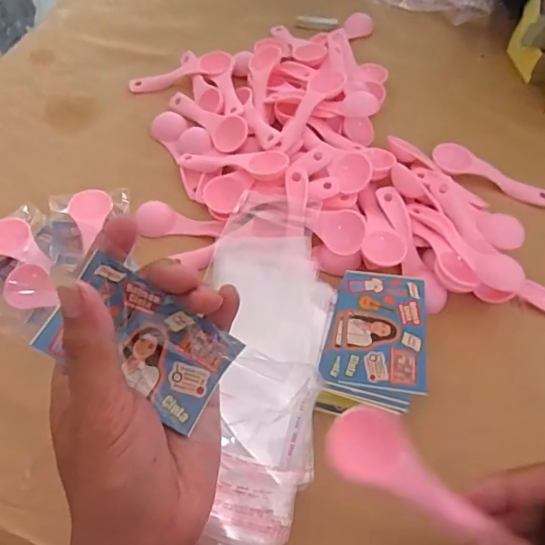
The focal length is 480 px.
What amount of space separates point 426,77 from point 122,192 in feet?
1.16

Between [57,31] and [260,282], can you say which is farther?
[57,31]

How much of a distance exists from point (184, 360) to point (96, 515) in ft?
0.26

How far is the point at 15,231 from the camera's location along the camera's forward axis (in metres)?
0.40

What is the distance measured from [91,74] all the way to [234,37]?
0.17 metres

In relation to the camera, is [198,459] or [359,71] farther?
[359,71]

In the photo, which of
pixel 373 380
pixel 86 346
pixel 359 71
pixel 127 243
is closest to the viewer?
pixel 86 346

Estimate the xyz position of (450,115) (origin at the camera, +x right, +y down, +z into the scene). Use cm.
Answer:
(18.8, -16.6, 51.2)

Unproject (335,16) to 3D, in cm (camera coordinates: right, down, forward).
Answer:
(7.7, -31.3, 59.1)

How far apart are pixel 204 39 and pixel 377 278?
380 mm

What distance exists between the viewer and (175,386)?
0.830 ft

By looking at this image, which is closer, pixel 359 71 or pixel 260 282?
pixel 260 282

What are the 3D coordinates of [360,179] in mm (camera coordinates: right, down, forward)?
(75, -79, 411)

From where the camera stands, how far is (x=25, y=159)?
463 mm

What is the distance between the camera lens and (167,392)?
0.822ft

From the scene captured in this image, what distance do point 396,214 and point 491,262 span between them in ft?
0.27

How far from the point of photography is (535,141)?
493mm

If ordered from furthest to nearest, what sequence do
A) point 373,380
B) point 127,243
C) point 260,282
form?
point 260,282 → point 373,380 → point 127,243

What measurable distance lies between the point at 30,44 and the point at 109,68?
10.2cm

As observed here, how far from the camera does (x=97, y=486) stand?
0.21 metres

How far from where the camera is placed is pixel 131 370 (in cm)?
24.7

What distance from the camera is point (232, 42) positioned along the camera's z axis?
1.879 feet

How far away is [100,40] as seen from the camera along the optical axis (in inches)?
21.80
